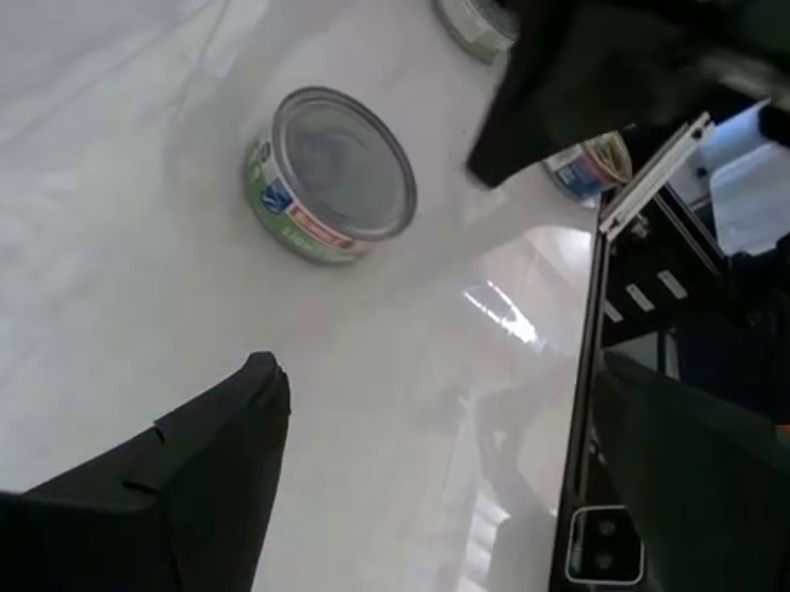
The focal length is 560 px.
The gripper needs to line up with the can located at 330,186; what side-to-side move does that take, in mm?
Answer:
37 millimeters to the left.
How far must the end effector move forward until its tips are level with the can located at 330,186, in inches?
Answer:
6.6 inches.
